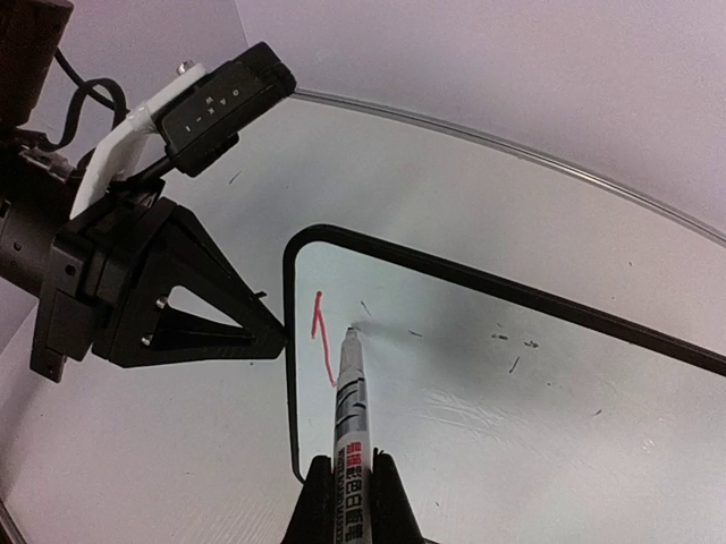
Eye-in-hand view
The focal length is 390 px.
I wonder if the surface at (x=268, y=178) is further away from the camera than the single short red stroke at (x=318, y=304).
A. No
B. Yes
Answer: B
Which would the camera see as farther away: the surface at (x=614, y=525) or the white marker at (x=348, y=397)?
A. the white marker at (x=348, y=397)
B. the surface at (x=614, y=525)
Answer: B
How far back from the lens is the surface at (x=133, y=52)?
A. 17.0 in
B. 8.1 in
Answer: A
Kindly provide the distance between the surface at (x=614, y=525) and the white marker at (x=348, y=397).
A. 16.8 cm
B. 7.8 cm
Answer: A
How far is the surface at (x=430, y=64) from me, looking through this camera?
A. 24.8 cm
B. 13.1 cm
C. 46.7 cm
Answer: C
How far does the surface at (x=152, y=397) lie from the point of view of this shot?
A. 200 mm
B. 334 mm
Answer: B
